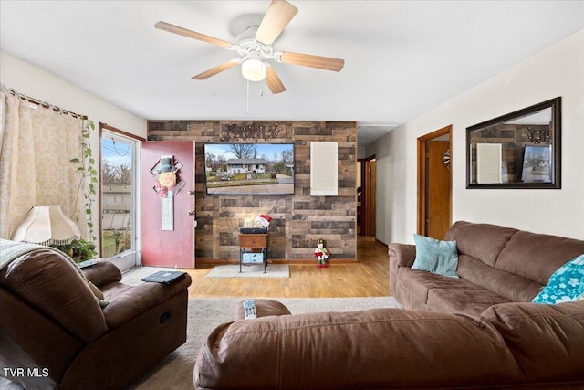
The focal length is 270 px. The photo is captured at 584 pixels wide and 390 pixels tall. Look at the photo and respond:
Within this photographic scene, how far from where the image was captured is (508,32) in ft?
6.66

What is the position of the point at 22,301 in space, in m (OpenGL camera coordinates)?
(-1.19, -0.47, -1.18)

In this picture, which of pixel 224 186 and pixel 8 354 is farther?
pixel 224 186

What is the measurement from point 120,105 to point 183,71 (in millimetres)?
1719

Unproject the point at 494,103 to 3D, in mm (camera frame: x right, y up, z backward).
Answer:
(2124, 959, -2820)

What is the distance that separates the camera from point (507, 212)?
8.73ft

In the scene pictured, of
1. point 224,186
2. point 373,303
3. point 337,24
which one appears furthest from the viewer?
point 224,186

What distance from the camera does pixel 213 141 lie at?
4676 mm

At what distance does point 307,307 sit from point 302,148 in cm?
269

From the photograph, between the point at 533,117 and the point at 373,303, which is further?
the point at 373,303

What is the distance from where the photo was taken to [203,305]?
2969mm

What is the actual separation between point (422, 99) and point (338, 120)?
1.42 m

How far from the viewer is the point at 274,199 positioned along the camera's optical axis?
15.4 feet

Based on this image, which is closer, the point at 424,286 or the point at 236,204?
the point at 424,286

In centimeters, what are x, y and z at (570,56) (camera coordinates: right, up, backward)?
(216, 108, -208)

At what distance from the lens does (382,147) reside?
20.0 ft

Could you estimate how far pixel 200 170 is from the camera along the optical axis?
473 cm

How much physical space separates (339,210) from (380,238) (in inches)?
83.1

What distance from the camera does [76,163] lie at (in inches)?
119

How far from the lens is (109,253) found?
4008mm

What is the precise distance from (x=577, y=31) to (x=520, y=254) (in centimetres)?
173

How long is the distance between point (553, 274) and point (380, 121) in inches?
137

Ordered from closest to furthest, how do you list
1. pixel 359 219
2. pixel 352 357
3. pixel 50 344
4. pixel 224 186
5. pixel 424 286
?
pixel 352 357 < pixel 50 344 < pixel 424 286 < pixel 224 186 < pixel 359 219
